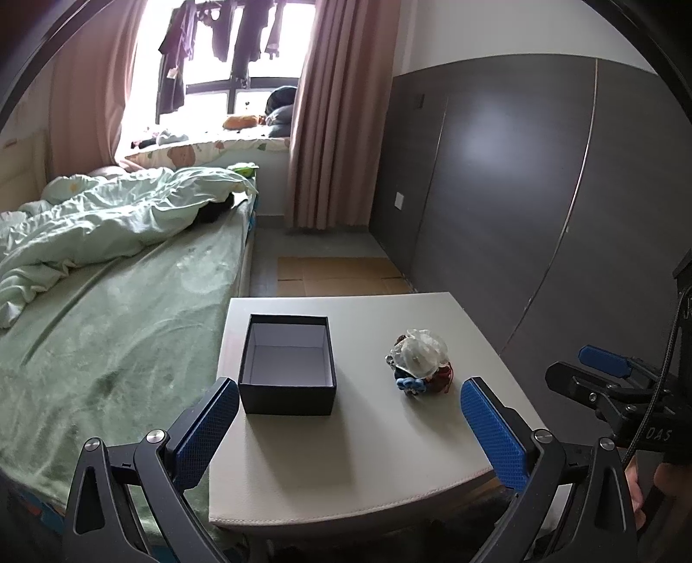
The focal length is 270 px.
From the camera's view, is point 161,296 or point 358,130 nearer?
point 161,296

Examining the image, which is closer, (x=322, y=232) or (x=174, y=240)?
(x=174, y=240)

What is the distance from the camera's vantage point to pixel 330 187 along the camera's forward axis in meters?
1.593

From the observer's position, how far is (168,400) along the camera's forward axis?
0.260m

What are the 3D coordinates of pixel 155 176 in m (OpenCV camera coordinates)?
(-0.881, -0.572, 0.883)

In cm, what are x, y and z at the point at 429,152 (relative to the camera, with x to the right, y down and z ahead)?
(38.8, -71.1, 109.0)

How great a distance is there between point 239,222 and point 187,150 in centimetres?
111.9

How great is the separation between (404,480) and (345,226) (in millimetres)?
1841

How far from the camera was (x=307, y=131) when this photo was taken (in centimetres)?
132.8

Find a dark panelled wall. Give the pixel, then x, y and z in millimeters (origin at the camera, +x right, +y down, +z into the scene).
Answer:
(519, 195), at (530, -327, 655)

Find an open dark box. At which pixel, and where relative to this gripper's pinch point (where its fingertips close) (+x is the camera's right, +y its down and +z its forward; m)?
[288,365], offset (-0.079, 0.050, 0.212)

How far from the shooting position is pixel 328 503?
20.4cm

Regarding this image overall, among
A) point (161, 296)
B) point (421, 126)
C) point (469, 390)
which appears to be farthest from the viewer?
point (421, 126)

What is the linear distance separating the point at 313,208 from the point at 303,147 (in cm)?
40.4

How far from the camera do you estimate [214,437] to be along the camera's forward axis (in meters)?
0.079

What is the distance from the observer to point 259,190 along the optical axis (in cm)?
160.1

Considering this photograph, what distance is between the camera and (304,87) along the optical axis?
114.8 cm

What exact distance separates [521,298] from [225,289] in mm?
803

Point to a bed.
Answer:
(108, 329)

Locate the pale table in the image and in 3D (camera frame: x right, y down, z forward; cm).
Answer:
(372, 451), at (2.6, 16.4, 26.0)

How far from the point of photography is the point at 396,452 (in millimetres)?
260
